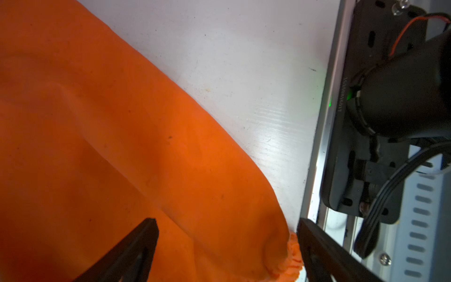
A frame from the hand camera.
Query: Say the depth of the orange cloth at (x=114, y=152). Give it in mm. Leave out the unit.
Result: 135
Query: If I wanted my jaws lined up with the orange cloth at (x=114, y=152), how far would I slide sideways (mm)? Leave out the unit. Positive means right.
Result: -95
Query: My camera shows the orange cloth at (x=114, y=152); should I move up or down in this frame to point straight at it?
Result: up
